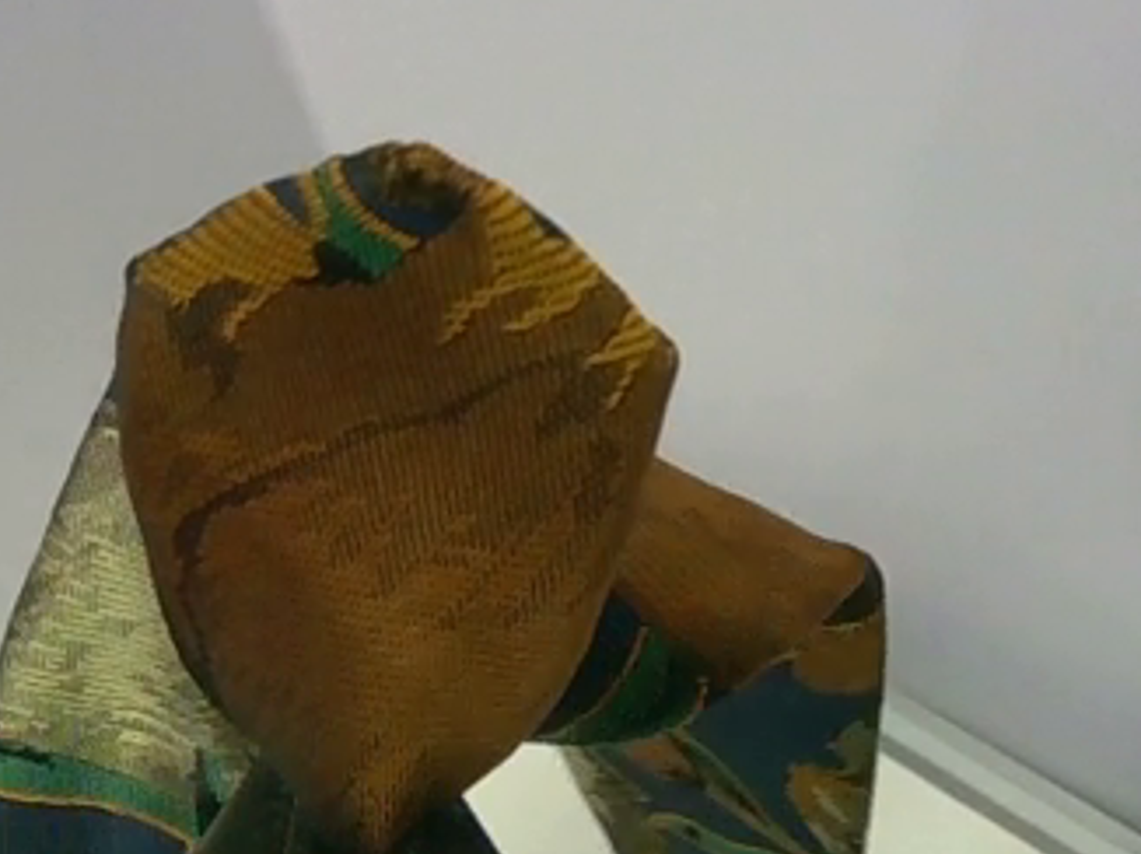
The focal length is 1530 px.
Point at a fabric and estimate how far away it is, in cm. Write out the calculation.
Location: (383, 572)
Edge pixels: (352, 154), (395, 842)
Apparent size = sqrt((395 - 352)**2 + (842 - 154)**2) = 689 px
Actual size ~ 5.0 cm
Distance from the camera = focal length * actual size / apparent size = 1530 * 5.0 / 689 = 11.1 cm
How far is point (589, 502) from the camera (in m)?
0.10
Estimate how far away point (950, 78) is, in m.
0.36
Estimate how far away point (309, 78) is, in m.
0.61
